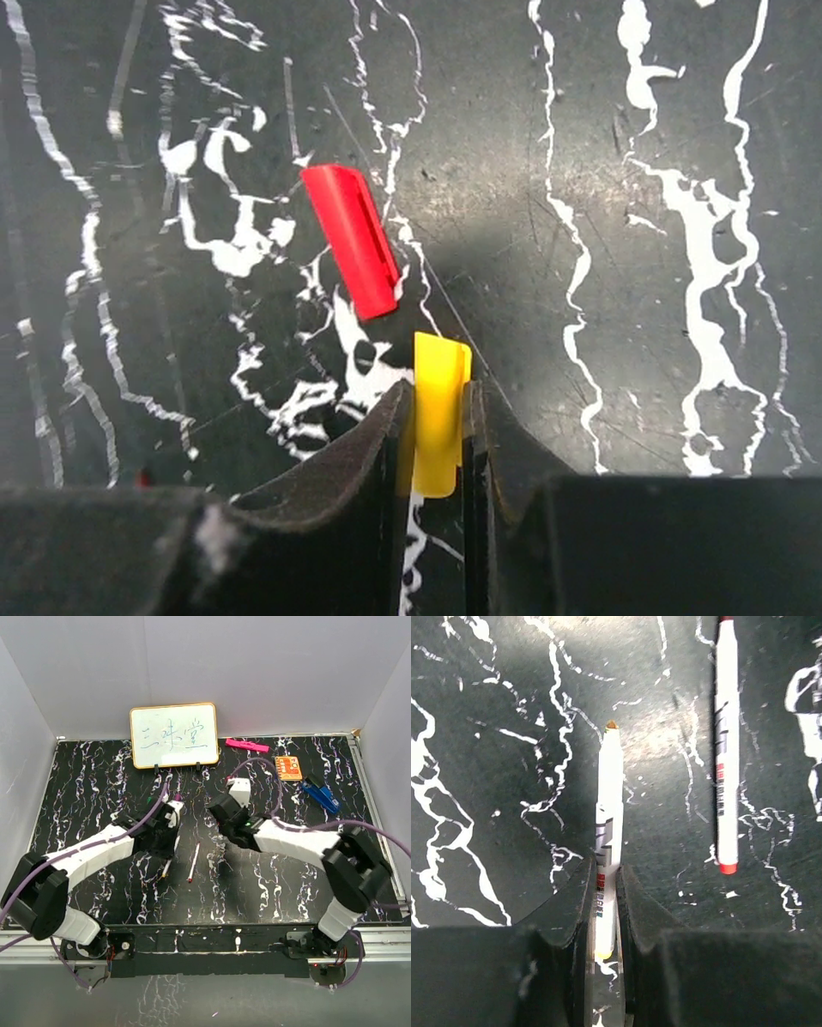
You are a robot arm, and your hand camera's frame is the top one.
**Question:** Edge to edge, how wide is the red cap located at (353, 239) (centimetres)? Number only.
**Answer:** 1.5

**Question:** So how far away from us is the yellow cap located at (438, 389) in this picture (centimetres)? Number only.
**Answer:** 14.6

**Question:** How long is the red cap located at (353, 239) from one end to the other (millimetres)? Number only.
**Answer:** 41

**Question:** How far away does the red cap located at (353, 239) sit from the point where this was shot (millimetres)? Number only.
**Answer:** 149

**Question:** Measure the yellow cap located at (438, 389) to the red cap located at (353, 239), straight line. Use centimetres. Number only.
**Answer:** 4.4

